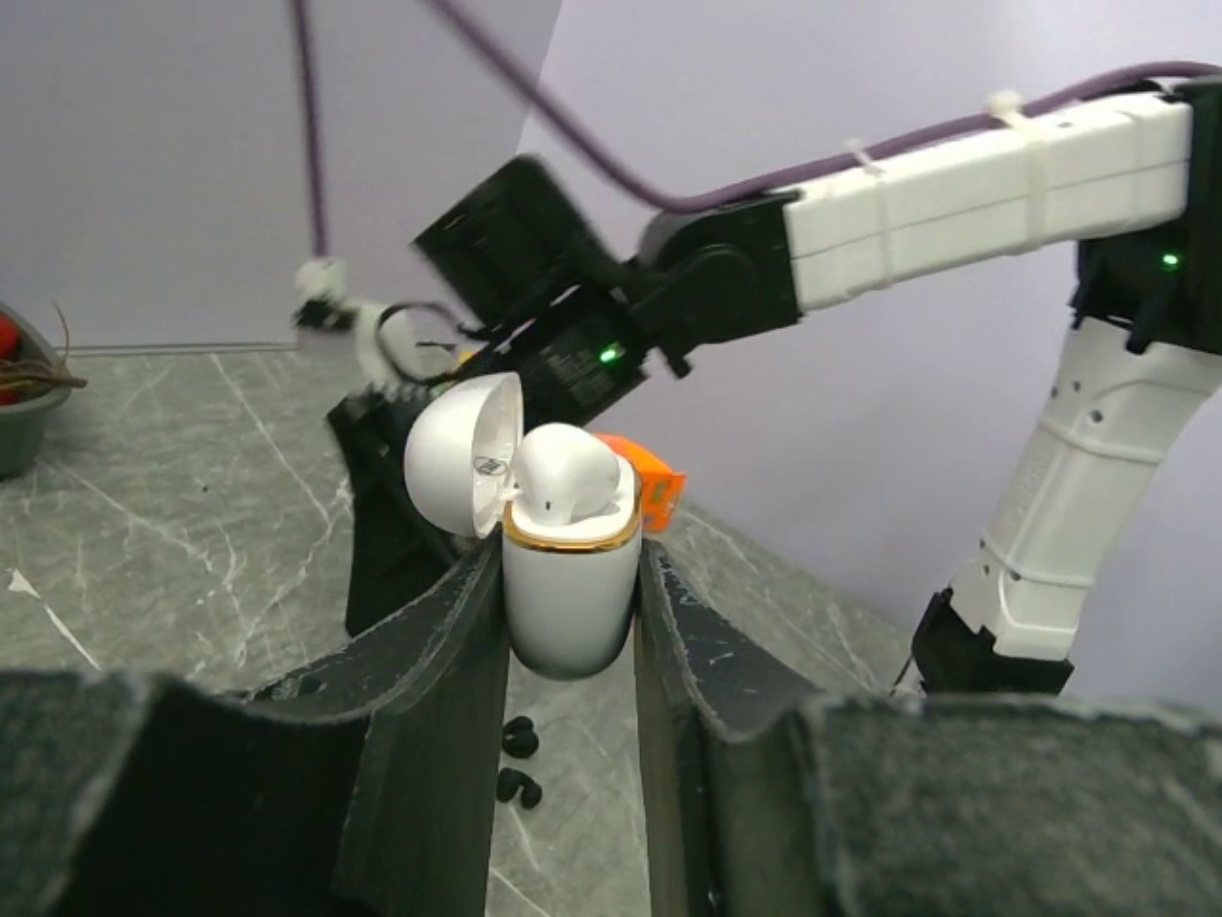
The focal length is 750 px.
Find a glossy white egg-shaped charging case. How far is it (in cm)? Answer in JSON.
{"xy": [569, 574], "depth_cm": 11.4}
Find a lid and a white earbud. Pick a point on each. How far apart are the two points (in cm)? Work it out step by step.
Lid: at (464, 438), depth: about 12.6 cm
White earbud: at (566, 469), depth: about 11.7 cm
Offset across the image: about 1.8 cm
Depth offset = 12.6 - 11.7 = 0.9 cm
Total distance = sqrt(offset across the image^2 + depth offset^2) = sqrt(1.8^2 + 0.9^2) = 2.0 cm
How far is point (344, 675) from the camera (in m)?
0.080
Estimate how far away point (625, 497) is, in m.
0.125
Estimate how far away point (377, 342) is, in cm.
37.1
